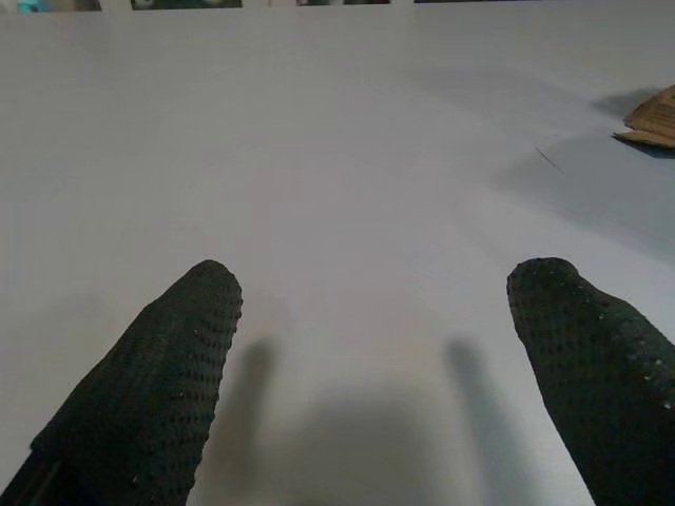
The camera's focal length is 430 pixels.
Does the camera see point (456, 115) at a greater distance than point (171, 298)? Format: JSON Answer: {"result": true}
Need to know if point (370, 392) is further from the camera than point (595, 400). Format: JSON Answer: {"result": true}
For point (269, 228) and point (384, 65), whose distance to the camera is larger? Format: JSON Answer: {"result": "point (384, 65)"}
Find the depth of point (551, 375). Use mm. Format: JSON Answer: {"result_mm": 83}
